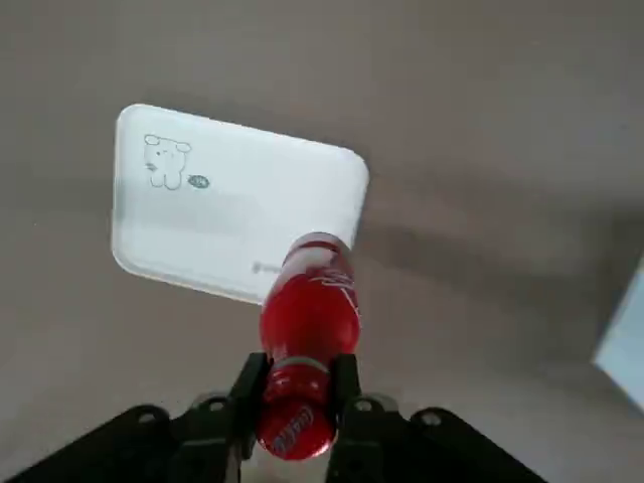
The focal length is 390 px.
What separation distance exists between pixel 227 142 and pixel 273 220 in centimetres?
11.0

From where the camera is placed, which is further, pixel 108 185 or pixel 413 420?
pixel 108 185

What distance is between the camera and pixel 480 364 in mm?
533

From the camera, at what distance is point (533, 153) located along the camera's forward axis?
44.4 cm

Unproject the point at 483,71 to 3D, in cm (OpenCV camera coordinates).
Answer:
(17.5, -19.2, 42.3)

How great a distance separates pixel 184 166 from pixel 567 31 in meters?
0.453

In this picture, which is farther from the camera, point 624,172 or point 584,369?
point 584,369

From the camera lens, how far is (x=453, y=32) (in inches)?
16.33

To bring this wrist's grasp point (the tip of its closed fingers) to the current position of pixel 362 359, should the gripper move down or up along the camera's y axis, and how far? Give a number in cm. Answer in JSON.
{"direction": "down", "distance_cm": 10.7}

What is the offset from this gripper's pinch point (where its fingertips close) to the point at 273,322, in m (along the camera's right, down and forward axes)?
(-0.014, -0.018, 0.013)

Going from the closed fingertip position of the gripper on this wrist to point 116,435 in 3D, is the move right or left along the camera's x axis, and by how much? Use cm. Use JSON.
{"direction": "left", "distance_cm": 4.3}

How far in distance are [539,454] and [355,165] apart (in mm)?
501

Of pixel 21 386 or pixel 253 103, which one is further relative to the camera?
pixel 21 386

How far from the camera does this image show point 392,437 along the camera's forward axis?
0.099 meters

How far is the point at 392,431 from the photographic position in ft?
0.334

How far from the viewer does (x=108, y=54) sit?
0.454 meters

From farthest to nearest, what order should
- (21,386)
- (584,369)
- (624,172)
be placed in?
1. (21,386)
2. (584,369)
3. (624,172)

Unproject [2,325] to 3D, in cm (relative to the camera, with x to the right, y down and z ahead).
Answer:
(-48.7, 11.9, 58.7)

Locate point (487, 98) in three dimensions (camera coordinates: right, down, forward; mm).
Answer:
(182, -166, 431)

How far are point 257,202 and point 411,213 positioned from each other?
0.191 metres

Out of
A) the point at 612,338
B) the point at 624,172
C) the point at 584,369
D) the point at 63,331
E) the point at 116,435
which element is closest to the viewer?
the point at 116,435

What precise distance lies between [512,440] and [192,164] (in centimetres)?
59.0

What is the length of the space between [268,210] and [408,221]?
0.573 feet

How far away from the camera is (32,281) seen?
22.00 inches

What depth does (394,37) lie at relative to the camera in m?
0.421

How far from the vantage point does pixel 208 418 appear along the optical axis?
0.336ft

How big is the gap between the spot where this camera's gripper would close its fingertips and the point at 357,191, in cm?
34.3
